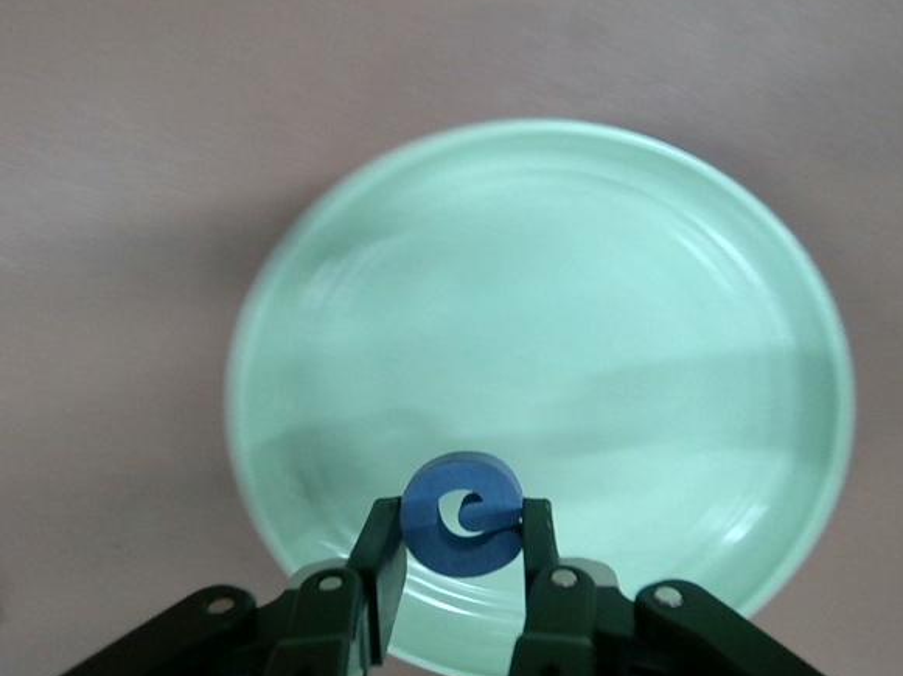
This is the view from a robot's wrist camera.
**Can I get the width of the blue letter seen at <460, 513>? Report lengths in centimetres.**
around 2.9 centimetres

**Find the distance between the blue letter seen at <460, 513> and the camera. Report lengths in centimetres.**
around 14.5 centimetres

